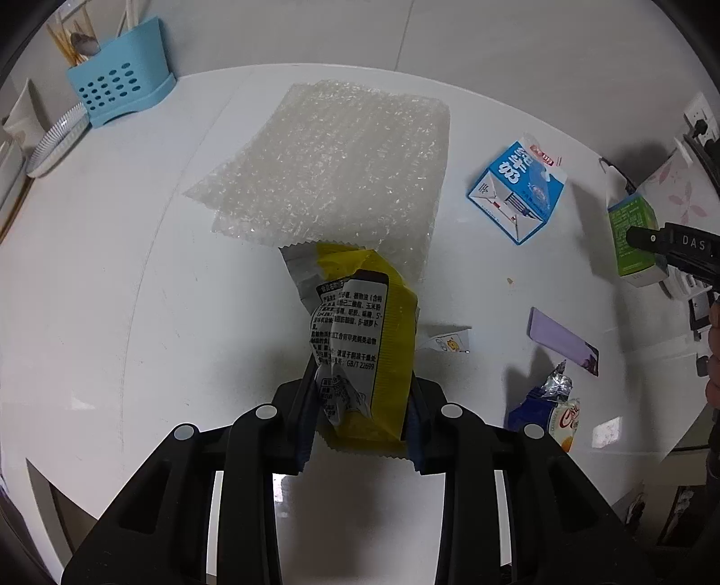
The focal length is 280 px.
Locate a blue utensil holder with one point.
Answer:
[119, 81]

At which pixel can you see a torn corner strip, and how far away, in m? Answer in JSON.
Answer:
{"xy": [446, 342], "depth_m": 0.179}

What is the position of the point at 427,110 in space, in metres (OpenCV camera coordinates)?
(0.080, -0.212, 0.260)

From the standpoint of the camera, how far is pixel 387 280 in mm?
90

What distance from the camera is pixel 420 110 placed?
0.258 m

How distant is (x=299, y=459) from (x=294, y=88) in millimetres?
347

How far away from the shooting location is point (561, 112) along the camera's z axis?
27.8 centimetres

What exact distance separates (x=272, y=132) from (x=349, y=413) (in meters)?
0.250

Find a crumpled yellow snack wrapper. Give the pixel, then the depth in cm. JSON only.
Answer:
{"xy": [360, 351], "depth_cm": 8.5}

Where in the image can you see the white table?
(113, 293)

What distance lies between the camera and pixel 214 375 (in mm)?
155

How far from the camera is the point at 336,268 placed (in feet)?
0.325

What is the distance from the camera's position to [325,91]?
0.253 metres

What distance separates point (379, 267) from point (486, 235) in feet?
0.520

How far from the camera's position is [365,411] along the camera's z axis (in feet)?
0.273

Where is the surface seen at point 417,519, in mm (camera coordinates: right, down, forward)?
(39, 151, 137)

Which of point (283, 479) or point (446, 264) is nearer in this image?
point (283, 479)

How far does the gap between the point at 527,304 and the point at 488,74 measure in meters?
0.327

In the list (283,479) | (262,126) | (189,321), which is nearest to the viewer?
(283,479)

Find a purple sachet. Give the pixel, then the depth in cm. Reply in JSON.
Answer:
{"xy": [563, 340], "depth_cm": 18.8}

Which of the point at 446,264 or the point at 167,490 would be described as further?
the point at 446,264

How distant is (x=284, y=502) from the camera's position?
0.134 m
